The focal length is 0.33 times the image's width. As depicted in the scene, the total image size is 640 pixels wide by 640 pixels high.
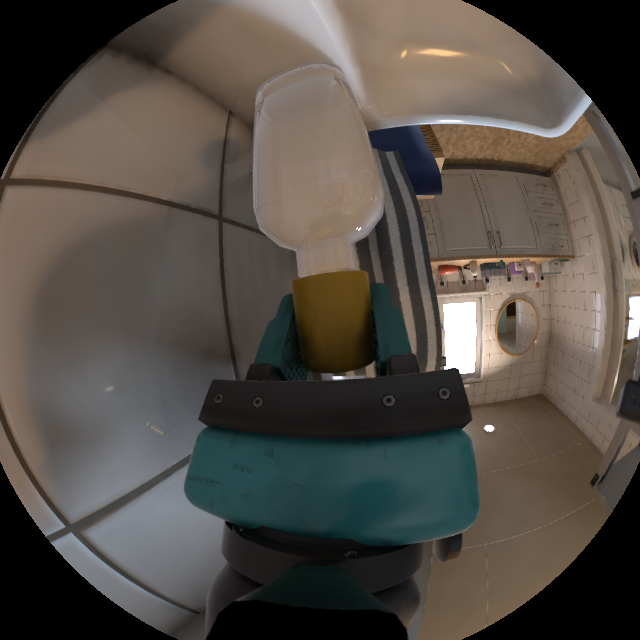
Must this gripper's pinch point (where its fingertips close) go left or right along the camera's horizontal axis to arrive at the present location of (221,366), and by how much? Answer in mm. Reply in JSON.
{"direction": "left", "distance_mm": 76}

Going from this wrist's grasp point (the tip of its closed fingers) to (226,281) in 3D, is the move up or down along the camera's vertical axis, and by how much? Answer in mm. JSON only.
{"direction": "up", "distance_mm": 22}

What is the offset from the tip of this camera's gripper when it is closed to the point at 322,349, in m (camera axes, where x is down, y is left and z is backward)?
(0.018, 0.010, 0.035)

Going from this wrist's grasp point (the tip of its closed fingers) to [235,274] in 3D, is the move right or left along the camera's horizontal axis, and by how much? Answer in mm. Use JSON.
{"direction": "left", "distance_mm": 74}

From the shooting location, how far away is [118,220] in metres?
0.06

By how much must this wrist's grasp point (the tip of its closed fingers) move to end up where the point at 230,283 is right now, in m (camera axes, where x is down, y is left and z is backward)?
(-0.021, 0.075, -0.009)

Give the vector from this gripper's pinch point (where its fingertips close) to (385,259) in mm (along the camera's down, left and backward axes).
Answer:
(-57, -56, -73)

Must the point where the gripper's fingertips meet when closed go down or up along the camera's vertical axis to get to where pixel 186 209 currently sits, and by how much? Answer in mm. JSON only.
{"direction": "up", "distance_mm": 65}

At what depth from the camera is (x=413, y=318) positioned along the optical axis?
8.12 inches

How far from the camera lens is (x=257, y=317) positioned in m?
0.17

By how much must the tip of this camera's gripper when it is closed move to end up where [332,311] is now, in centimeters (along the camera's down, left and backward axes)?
(0.1, 0.6, 3.8)

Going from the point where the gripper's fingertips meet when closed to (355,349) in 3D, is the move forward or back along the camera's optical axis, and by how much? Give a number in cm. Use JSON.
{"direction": "back", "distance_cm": 3.6}

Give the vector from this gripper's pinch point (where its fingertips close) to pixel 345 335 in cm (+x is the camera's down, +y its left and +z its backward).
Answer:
(1.2, 0.0, 3.7)

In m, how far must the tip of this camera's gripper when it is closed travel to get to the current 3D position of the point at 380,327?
0.04

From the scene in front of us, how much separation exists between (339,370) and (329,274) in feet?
0.14

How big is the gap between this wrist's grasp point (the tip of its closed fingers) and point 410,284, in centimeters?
11.4

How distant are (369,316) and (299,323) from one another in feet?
0.11

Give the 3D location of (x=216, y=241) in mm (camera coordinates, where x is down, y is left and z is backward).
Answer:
(-54, 71, -126)

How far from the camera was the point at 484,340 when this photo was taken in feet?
5.37

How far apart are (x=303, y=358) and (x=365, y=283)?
0.159ft
